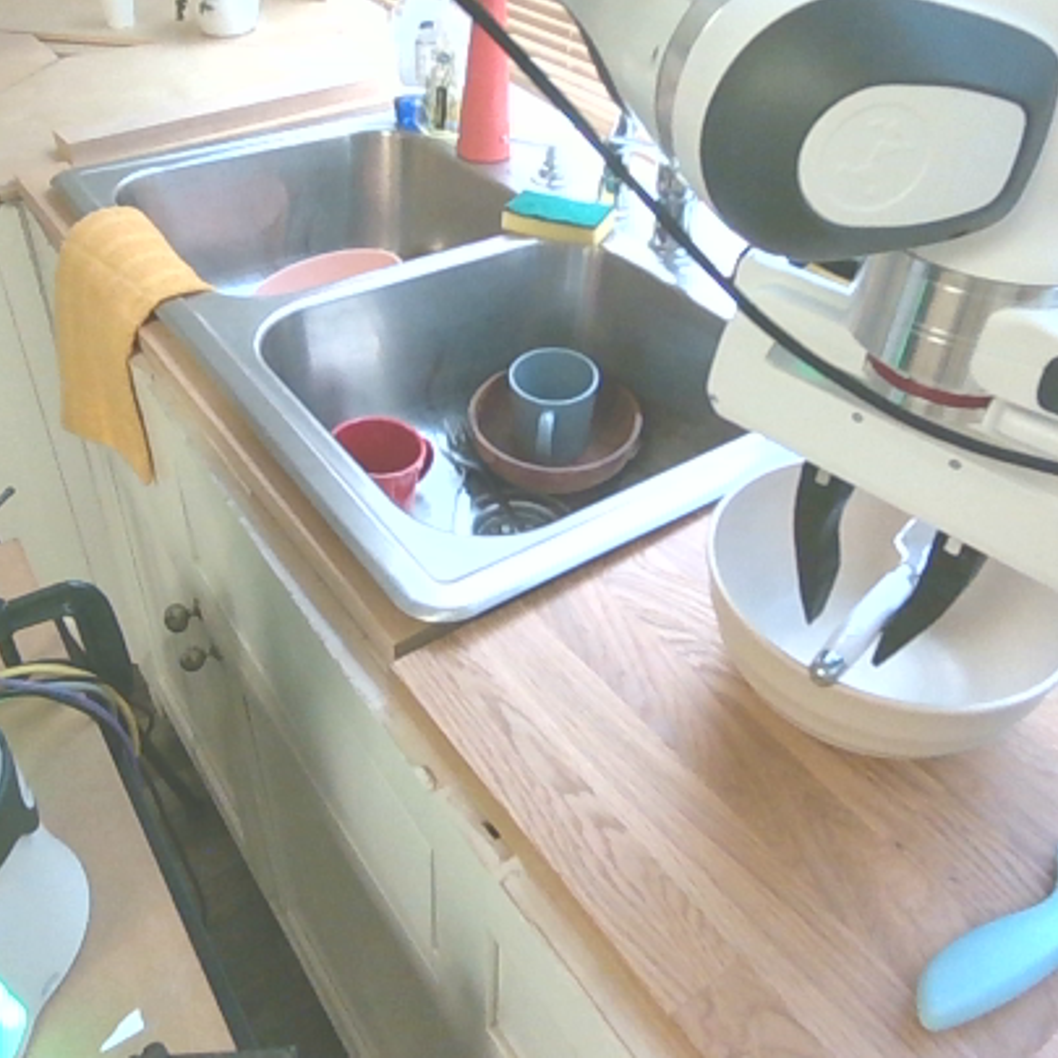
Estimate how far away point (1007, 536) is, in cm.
41.8
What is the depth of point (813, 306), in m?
0.444
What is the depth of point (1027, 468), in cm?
40.3
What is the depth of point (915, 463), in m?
0.436
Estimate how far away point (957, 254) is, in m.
0.362
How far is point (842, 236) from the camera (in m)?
0.324
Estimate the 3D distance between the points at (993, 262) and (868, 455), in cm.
11.7
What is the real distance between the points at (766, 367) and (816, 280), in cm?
4.5
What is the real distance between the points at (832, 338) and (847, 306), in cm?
1.5
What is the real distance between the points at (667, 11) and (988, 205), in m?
0.125
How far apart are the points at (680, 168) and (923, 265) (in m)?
0.098
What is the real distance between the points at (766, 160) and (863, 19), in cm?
4.6
